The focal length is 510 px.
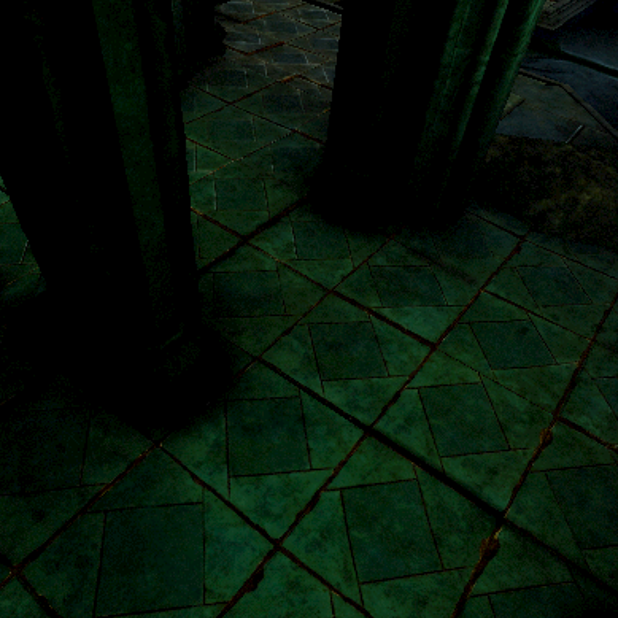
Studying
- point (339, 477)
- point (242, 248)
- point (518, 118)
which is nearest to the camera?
point (339, 477)

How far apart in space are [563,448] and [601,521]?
0.43 meters

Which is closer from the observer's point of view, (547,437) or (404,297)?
(547,437)

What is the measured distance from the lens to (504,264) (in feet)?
13.1

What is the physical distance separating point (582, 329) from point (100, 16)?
3.32m

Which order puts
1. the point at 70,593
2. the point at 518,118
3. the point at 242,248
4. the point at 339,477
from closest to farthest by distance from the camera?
the point at 70,593 < the point at 339,477 < the point at 242,248 < the point at 518,118

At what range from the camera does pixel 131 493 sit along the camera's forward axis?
2.38 meters

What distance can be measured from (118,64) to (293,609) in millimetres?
2180

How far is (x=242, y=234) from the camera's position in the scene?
3863 mm

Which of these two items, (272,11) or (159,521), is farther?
(272,11)

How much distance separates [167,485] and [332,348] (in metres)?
1.28

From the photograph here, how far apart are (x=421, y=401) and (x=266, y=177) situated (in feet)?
8.09

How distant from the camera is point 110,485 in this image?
2386mm

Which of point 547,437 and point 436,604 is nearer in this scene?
point 436,604

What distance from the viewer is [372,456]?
104 inches

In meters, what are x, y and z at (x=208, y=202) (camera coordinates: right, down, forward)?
(-0.79, -0.82, 4.11)

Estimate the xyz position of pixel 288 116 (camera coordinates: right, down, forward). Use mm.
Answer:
(-208, -1902, 5344)

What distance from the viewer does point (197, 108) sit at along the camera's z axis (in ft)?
17.4

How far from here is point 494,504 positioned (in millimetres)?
2490

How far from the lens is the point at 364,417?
9.27 feet

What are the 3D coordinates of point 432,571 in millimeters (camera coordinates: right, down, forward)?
(577, 1222, 2251)

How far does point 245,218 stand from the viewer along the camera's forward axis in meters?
4.01

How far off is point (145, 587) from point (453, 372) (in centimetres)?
205
